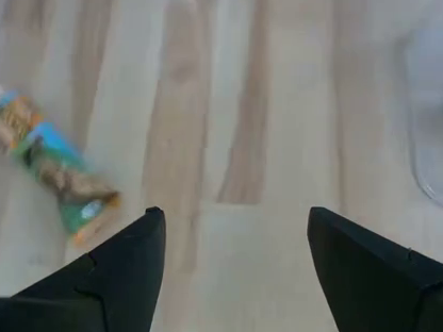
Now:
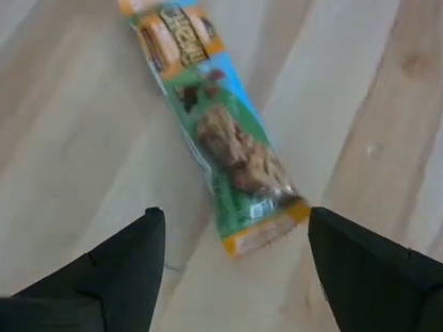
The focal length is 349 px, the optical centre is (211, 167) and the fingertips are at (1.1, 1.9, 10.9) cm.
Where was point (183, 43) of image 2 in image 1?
[14, 127]
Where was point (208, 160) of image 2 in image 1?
[52, 190]
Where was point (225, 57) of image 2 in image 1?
[42, 125]
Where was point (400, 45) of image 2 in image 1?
[170, 63]
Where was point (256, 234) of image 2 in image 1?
[91, 226]
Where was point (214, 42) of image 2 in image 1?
[34, 116]
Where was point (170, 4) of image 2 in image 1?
[1, 103]
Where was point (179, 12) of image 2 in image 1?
[8, 107]
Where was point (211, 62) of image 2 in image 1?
[34, 131]
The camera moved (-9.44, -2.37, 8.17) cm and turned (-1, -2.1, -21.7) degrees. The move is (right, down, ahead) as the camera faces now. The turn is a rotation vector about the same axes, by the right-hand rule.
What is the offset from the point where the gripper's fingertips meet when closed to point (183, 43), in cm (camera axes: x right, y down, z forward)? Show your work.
Match in image 1: (14, 127)
Lens distortion: small
Corrected for the turn = (14, 127) rotated by (1, 2.1, 21.7) degrees = (59, 55)
Disparity in x = 59 - 183 = -124 px
Pixels from centre = 59 - 211 = -152 px
Depth = (focal length * move right - pixels from centre * move ahead) / disparity = (349 * (-9.44) - (-152) * 8.17) / (-124) = (-3294.56 - (-1241.84)) / (-124) = -2052.72 / (-124) = 16.6 cm
Right of the camera = (x - centre x) * depth / focal length = (183 - 211) * 16.6 / 349 = -1.3 cm
Down from the camera = (y - centre y) * depth / focal length = (43 - 167) * 16.6 / 349 = -5.9 cm
From the fingertips = (right, down, depth) - fingertips = (-1.3, -5.9, 16.6) - (1.1, 1.9, 10.9) = (-2.4, -7.8, 5.7) cm
Is that point where the fingertips would close? no
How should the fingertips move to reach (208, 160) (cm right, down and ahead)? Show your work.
Match in image 1: (52, 190)
Lens distortion: small
Corrected for the turn = (52, 190) rotated by (1, 2.1, 21.7) degrees = (71, 127)
Disparity in x = 71 - 208 = -137 px
Pixels from centre = 71 - 211 = -140 px
Depth = (focal length * move right - pixels from centre * move ahead) / disparity = (349 * (-9.44) - (-140) * 8.17) / (-137) = (-3294.56 - (-1143.8)) / (-137) = -2150.76 / (-137) = 15.7 cm
Right of the camera = (x - centre x) * depth / focal length = (208 - 211) * 15.7 / 349 = -0.1 cm
Down from the camera = (y - centre y) * depth / focal length = (160 - 167) * 15.7 / 349 = -0.3 cm
From the fingertips = (right, down, depth) - fingertips = (-0.1, -0.3, 15.7) - (1.1, 1.9, 10.9) = (-1.2, -2.2, 4.8) cm
Is that point where the fingertips would close? no
